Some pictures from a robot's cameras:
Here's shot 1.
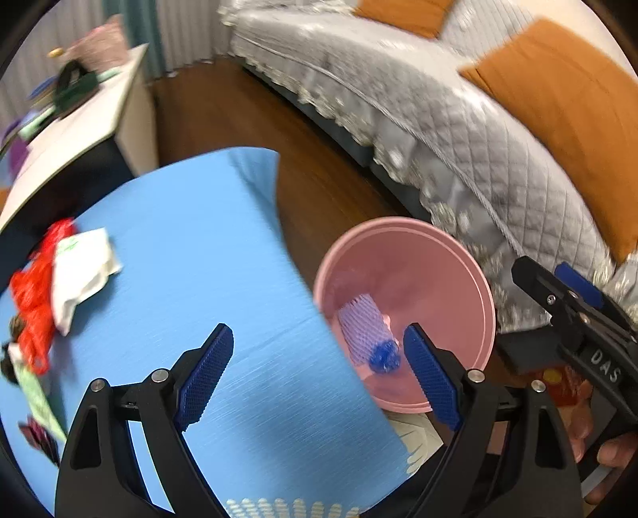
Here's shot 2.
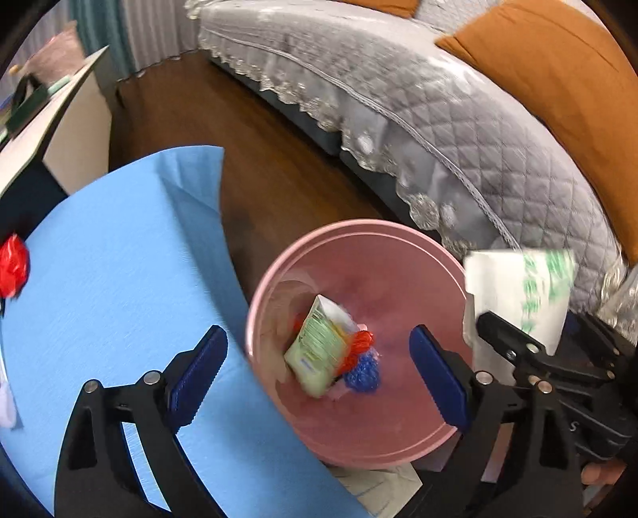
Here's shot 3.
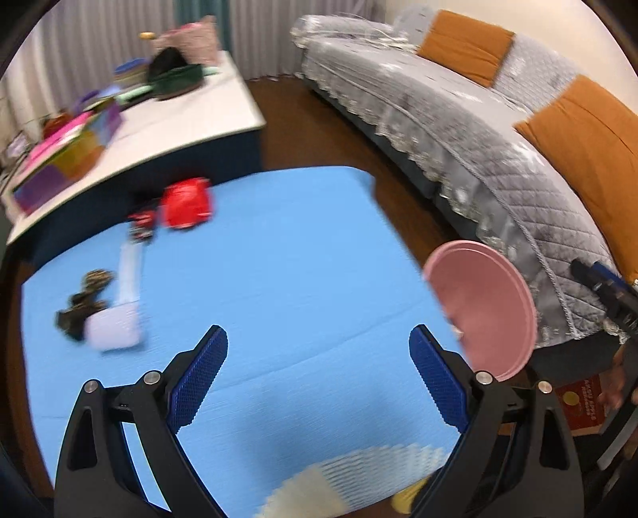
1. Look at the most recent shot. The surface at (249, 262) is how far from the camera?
around 29.7 centimetres
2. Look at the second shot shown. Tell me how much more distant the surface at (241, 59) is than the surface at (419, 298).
around 32.8 centimetres
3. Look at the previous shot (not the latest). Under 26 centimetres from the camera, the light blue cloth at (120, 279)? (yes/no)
yes
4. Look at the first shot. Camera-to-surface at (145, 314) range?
around 19.9 centimetres
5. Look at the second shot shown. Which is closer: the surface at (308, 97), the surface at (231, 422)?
the surface at (231, 422)
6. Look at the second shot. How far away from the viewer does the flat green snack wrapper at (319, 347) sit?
around 34.7 centimetres
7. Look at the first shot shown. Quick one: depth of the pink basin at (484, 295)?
around 28.8 centimetres
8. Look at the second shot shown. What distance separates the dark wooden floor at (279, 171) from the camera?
around 64.6 centimetres
